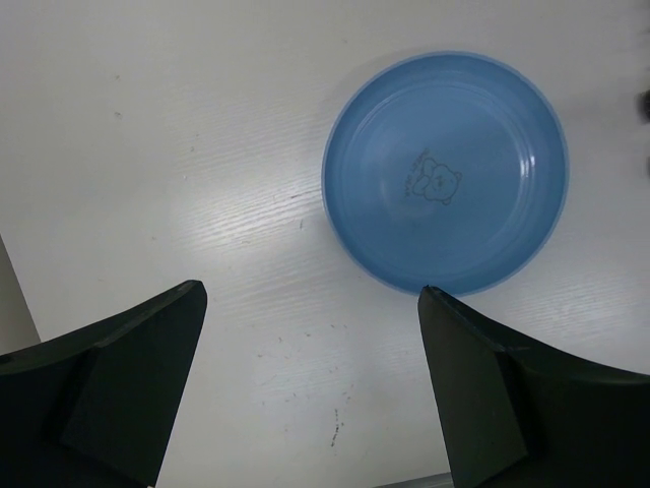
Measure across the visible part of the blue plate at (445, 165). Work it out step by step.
True span ≈ 19.6 cm
Opposite edges: (323, 173), (567, 173)
Span in pixels = 567 − 323 = 244 px
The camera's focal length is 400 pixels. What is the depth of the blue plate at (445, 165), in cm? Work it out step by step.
Distance from the camera = focal length × true span ÷ span in pixels = 400 × 19.6 ÷ 244 = 32.1 cm
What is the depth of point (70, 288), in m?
0.385
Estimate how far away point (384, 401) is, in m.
0.380
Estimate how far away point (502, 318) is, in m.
0.360
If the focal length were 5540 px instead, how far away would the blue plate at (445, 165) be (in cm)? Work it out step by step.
Distance from the camera = focal length × true span ÷ span in pixels = 5540 × 19.6 ÷ 244 = 445.0 cm
